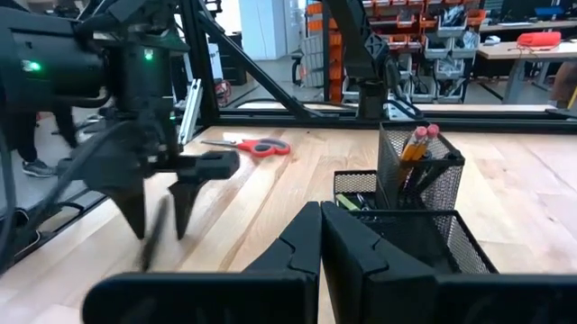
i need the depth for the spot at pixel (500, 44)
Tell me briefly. In camera coordinates, the spot at pixel (500, 44) has a depth of 1918 millimeters.
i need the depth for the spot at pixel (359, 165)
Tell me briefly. In camera coordinates, the spot at pixel (359, 165) has a depth of 460 millimeters.
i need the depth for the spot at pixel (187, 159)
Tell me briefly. In camera coordinates, the spot at pixel (187, 159) has a depth of 315 millimeters.
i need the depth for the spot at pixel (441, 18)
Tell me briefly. In camera coordinates, the spot at pixel (441, 18) has a depth of 1698 millimeters.
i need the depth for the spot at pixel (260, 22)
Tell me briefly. In camera coordinates, the spot at pixel (260, 22) has a depth of 4524 millimeters.
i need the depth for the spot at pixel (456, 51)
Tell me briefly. In camera coordinates, the spot at pixel (456, 51) has a depth of 1722 millimeters.
